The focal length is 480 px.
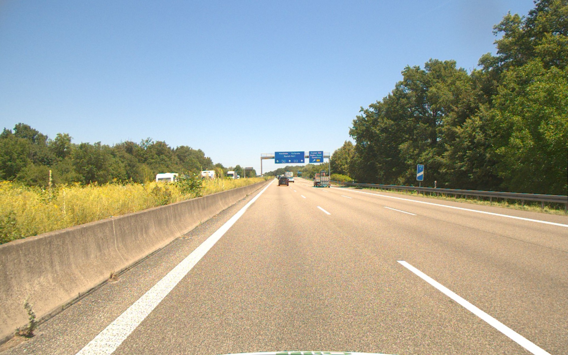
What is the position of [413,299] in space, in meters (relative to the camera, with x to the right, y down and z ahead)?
(1.60, 1.53, 6.12)

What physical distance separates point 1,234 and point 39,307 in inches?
31.9

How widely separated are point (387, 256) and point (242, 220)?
28.0ft

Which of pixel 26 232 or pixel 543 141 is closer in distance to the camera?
pixel 26 232

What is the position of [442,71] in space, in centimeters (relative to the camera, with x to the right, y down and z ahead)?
(2194, -1404, 6813)

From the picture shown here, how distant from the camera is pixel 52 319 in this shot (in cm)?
503

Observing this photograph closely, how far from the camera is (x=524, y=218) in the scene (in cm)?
1888

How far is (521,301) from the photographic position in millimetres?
6033

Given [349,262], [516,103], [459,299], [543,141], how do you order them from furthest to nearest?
[516,103] > [543,141] > [349,262] > [459,299]

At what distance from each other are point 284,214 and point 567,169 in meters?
23.1

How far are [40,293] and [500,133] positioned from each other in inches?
1720

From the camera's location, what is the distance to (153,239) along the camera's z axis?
10.0 m

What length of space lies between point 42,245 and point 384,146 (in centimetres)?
6739

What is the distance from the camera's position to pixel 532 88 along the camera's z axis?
122 feet

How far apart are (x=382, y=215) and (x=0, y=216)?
643 inches

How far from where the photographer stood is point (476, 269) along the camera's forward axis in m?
8.19

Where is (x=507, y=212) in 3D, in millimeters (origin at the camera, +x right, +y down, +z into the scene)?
(10029, 1668, 21864)

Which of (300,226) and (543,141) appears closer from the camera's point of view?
(300,226)

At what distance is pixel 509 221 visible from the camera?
57.0 feet

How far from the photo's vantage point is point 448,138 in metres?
54.7

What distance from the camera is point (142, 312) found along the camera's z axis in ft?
17.8

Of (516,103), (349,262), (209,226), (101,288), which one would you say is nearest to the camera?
(101,288)

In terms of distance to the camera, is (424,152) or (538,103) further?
(424,152)
